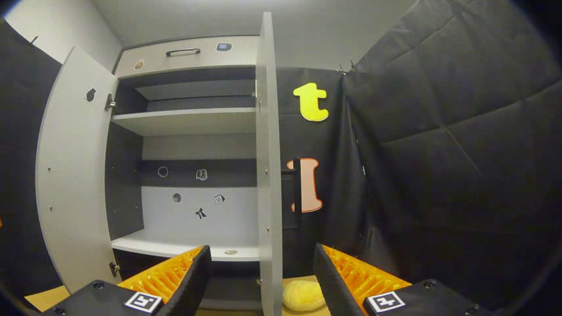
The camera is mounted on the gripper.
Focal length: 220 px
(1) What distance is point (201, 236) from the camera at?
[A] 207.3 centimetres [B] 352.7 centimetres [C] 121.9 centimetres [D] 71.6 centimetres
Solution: D
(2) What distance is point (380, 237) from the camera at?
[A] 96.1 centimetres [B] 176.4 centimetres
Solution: A
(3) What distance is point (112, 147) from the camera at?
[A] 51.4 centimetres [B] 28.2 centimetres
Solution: A
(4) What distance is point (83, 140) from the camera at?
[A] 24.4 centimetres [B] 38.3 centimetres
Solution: B
